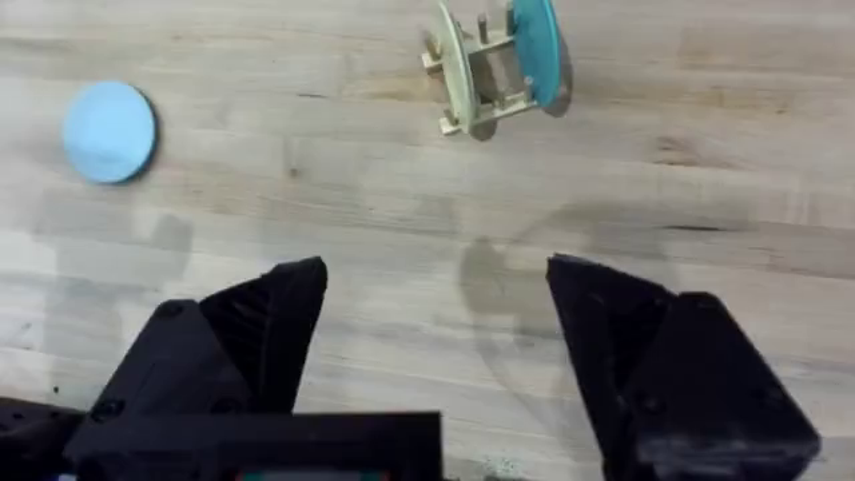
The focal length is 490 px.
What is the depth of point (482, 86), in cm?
49.2
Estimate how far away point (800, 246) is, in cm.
44.5
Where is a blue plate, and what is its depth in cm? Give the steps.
Position in the image: (108, 131)
Opposite edges: (109, 82), (109, 182)
Size in pixels = 182 − 82 = 100 px
Physical size ≈ 11.4 cm
Distance = focal length × physical size ÷ size in pixels = 490 × 11.4 ÷ 100 = 55.9 cm
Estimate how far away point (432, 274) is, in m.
0.499
